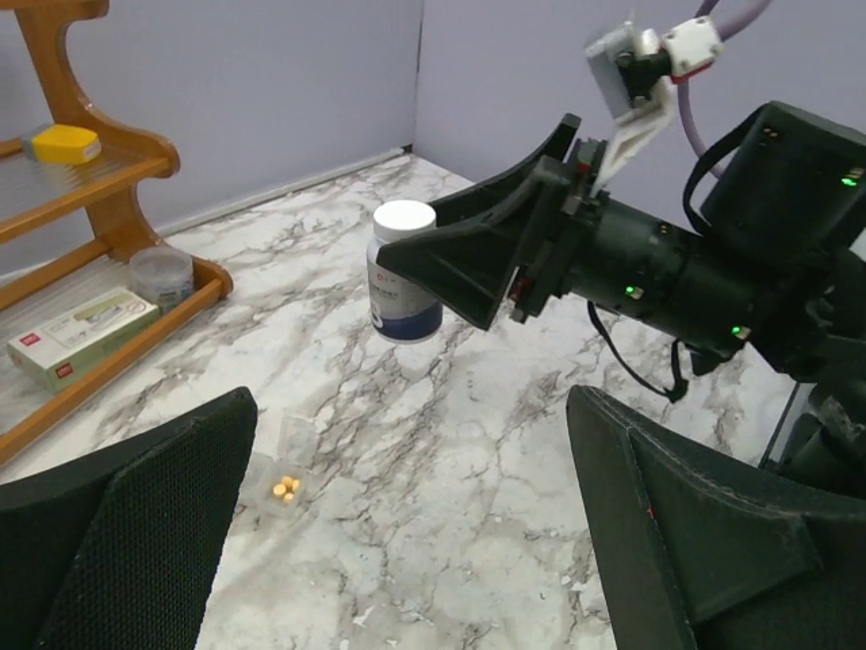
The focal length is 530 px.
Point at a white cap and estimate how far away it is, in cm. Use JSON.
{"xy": [398, 220], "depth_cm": 31.8}
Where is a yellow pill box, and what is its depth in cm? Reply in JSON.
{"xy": [52, 142], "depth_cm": 47.7}
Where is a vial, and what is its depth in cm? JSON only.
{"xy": [403, 312], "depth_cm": 34.3}
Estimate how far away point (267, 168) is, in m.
0.804
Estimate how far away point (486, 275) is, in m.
0.295
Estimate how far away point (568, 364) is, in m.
0.587
